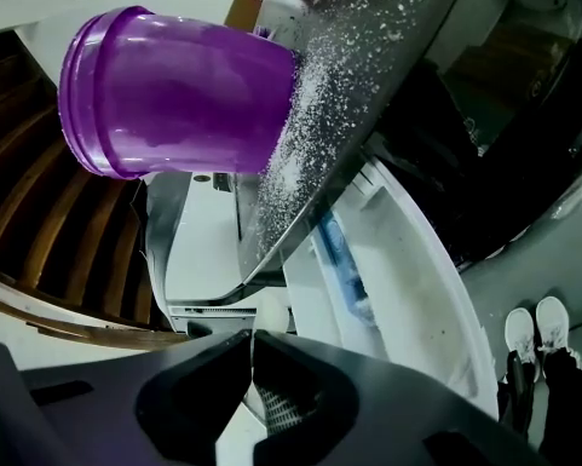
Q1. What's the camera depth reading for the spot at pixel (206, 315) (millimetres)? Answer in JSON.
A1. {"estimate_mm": 546}

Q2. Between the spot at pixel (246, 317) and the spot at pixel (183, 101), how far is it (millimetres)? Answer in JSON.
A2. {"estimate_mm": 667}

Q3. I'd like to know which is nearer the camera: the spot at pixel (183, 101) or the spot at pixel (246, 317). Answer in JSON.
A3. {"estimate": "spot at pixel (183, 101)"}

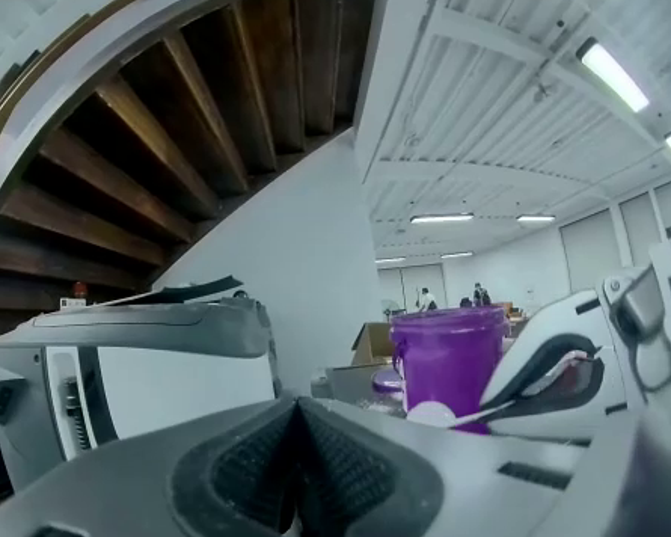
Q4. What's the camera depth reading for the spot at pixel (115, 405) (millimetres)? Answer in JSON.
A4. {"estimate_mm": 198}

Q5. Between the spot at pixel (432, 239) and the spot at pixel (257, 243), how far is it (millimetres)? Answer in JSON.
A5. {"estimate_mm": 3756}

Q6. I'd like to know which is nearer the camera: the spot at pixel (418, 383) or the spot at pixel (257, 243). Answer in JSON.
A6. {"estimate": "spot at pixel (418, 383)"}

